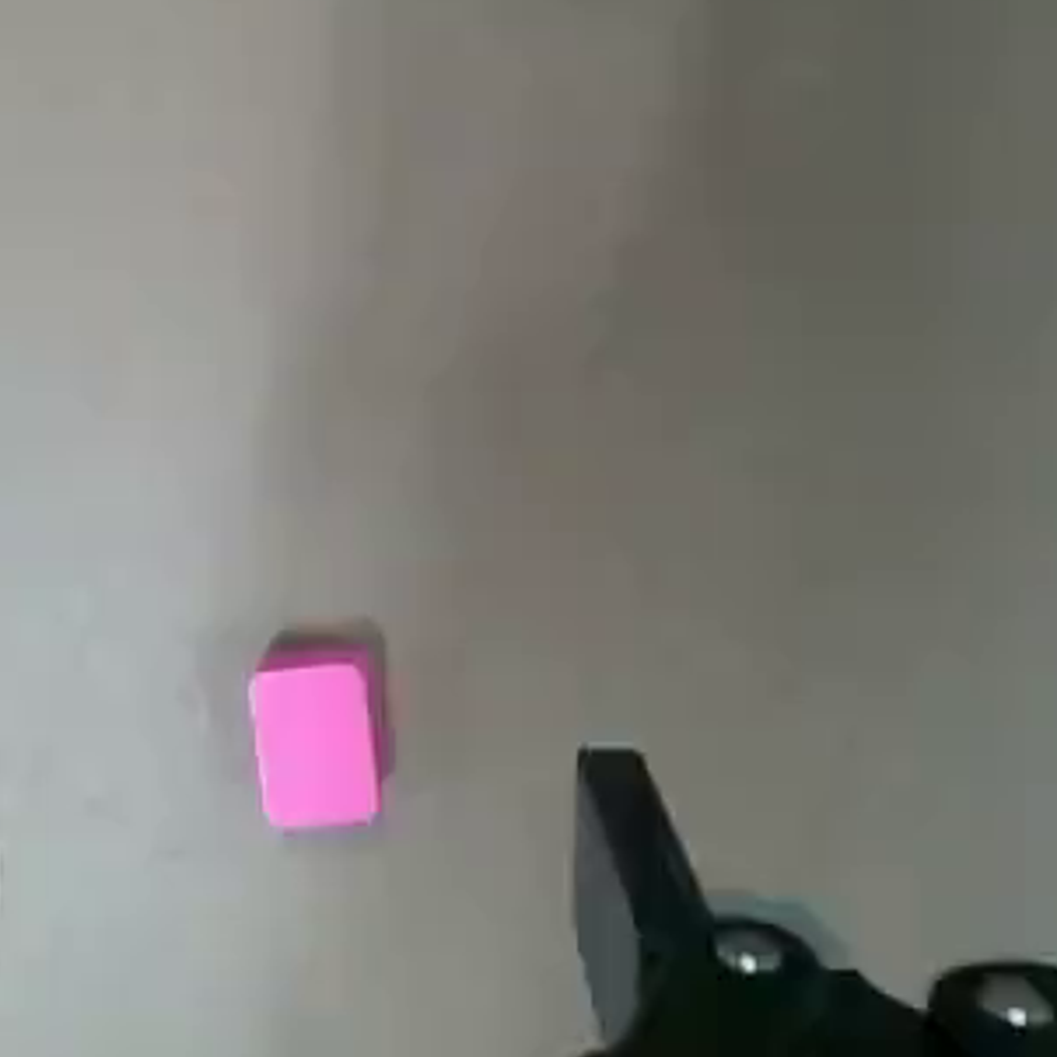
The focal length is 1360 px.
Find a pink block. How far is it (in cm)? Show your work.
Location: (320, 754)
Opposite edges: (307, 651), (328, 825)
Size in the image = sqrt((328 - 307)^2 + (825 - 651)^2) = 175 px
True size: about 3.5 cm
Distance = focal length * true size / size in the image = 1360 * 3.5 / 175 = 27.2 cm
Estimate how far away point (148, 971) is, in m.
0.288
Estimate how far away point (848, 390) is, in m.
0.269
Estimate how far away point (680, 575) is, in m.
0.274
